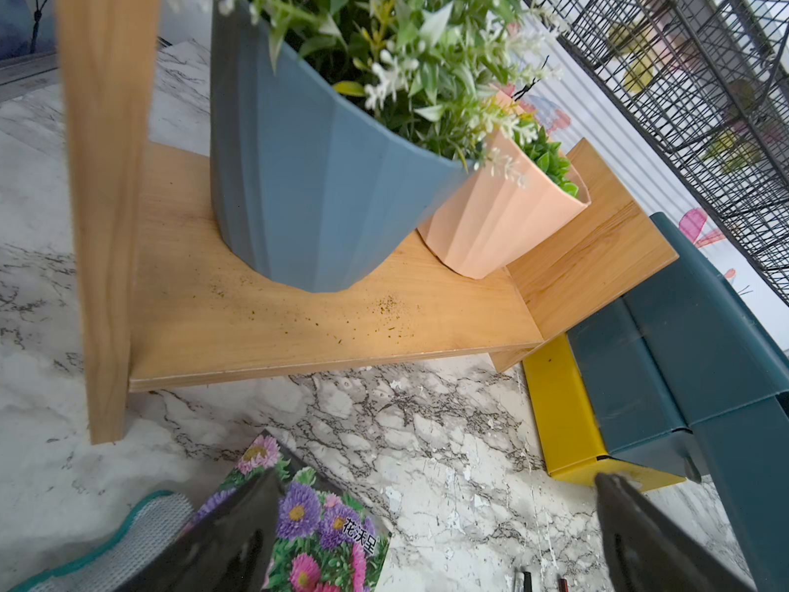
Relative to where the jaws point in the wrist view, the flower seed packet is 126 millimeters down.
